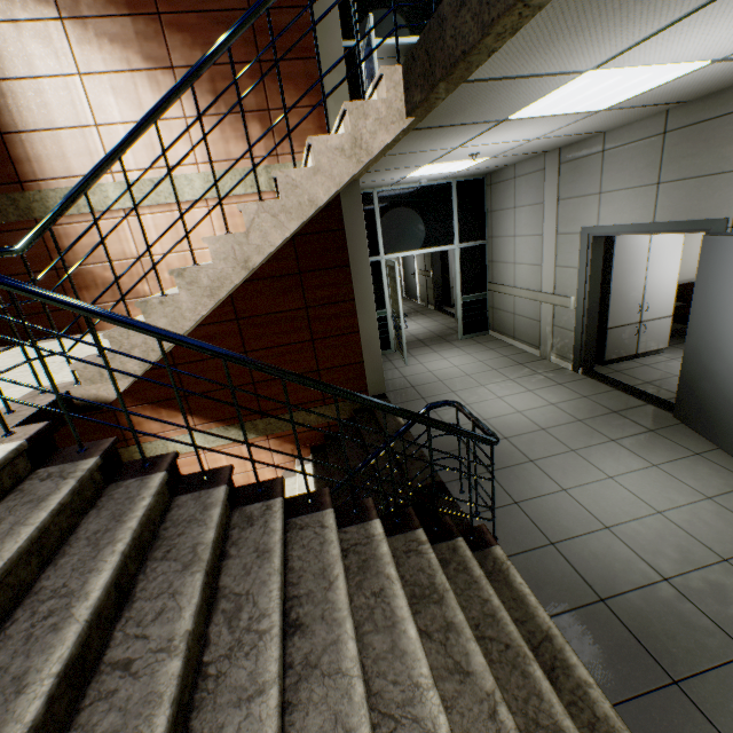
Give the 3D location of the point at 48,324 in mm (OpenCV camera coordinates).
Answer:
(-4187, -551, 4828)

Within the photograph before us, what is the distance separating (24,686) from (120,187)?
507 cm

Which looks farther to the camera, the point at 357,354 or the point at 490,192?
the point at 490,192

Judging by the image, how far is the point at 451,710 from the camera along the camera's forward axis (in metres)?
1.59

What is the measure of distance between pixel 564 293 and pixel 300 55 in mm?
4927

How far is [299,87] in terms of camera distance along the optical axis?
4578 mm

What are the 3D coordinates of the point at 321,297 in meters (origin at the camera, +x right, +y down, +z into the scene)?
(-0.67, -1.03, 5.43)

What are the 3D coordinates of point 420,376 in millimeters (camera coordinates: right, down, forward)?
(975, 174, 6566)

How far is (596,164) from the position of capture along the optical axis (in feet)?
15.7

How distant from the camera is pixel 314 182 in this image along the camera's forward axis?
8.25 ft

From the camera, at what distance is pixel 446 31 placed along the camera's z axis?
1.79m

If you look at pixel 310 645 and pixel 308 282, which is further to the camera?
pixel 308 282

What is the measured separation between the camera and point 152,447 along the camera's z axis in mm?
5582

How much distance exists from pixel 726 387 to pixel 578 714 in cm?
333

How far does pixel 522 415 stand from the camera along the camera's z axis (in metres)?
4.84

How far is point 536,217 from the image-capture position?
6.08m

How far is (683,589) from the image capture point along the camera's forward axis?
246 cm

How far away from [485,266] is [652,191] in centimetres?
381

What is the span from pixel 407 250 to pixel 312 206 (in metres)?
5.18

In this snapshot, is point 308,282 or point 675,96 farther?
point 308,282

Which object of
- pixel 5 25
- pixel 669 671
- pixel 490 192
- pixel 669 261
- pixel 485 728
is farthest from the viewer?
pixel 490 192

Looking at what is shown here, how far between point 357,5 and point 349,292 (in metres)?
4.88

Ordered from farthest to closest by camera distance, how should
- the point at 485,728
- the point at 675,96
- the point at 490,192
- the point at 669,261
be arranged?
1. the point at 490,192
2. the point at 669,261
3. the point at 675,96
4. the point at 485,728
